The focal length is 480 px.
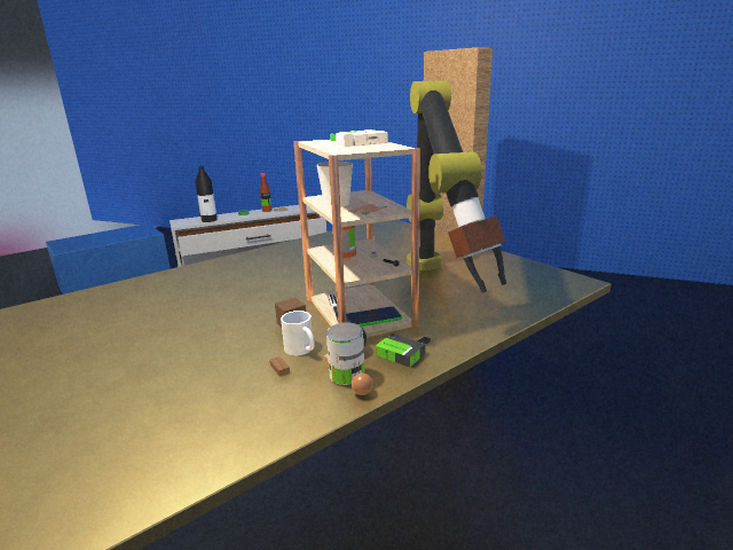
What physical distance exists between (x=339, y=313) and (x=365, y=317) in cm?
13.0

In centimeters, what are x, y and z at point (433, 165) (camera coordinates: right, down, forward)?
(15.3, -25.0, 109.7)

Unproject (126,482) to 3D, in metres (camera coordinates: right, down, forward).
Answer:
(-0.375, 0.326, 0.771)

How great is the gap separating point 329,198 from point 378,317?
0.32 meters

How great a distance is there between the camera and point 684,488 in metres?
1.70

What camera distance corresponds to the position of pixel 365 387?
93.6 centimetres

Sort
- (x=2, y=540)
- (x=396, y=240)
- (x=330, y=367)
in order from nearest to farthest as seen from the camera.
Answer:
1. (x=2, y=540)
2. (x=330, y=367)
3. (x=396, y=240)

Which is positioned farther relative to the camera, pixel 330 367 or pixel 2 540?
pixel 330 367

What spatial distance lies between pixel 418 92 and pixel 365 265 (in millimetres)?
521

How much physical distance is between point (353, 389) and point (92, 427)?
479 mm

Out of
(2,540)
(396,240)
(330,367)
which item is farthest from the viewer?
(396,240)

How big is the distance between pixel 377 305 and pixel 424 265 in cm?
30.8

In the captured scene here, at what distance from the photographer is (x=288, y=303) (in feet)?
4.04

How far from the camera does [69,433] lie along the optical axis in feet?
2.91

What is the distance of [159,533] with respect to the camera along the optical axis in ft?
2.31

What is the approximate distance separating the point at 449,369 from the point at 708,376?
201.0 cm

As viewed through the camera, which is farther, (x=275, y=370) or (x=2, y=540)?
(x=275, y=370)

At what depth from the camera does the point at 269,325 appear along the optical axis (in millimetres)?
1245

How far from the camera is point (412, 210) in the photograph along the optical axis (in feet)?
3.60

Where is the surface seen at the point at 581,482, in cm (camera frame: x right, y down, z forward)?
(79.0, 76.4, 174.7)

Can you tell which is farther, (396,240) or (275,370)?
(396,240)

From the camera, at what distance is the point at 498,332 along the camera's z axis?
116.9cm

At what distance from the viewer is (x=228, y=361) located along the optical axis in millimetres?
1093
